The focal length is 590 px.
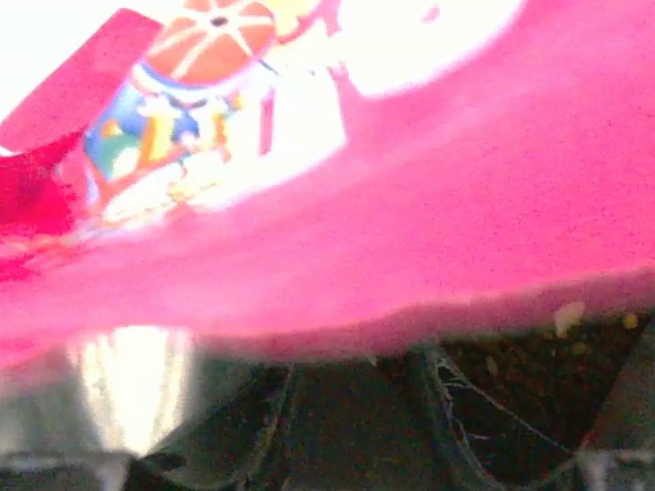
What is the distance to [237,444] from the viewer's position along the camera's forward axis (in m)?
0.080

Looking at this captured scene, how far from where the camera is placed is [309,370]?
12.4 centimetres

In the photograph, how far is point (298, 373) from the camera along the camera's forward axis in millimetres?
119

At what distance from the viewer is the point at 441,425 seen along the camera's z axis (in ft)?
0.291

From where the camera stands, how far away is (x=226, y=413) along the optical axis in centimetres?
9.5

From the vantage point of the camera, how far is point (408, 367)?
4.92 inches

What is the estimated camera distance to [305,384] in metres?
0.116
